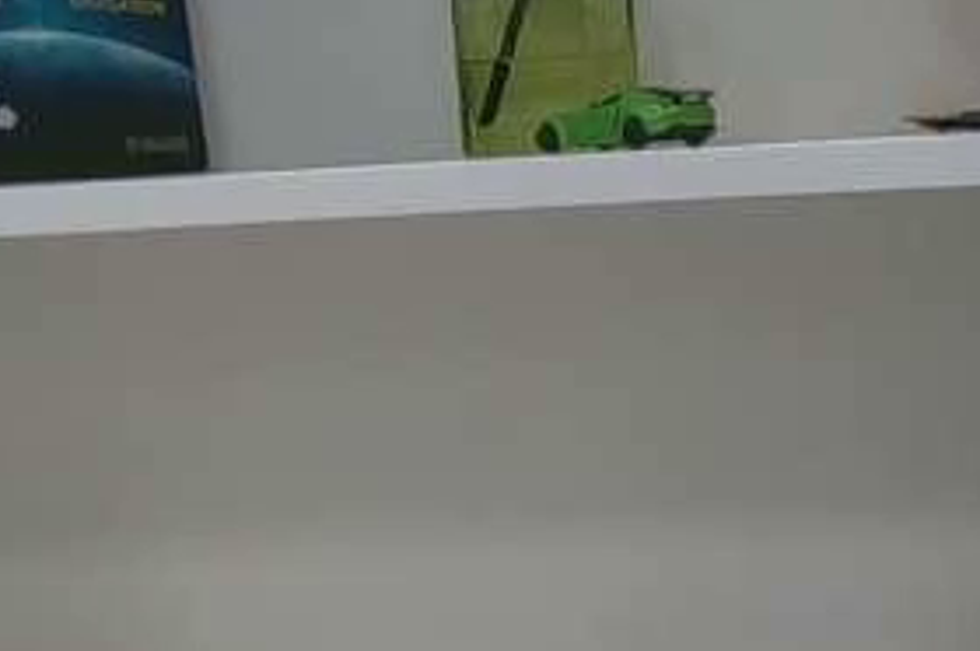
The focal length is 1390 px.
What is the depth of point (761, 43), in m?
0.671
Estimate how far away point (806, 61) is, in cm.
67.1
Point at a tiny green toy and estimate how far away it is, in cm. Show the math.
Location: (628, 113)
Opposite edges: (539, 124), (717, 112)
Size in pixels = sqrt((717 - 539)**2 + (124 - 112)**2) = 178 px
Real size ~ 6.7 cm
Depth = focal length * real size / size in pixels = 1390 * 6.7 / 178 = 52.3 cm
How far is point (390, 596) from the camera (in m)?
0.744
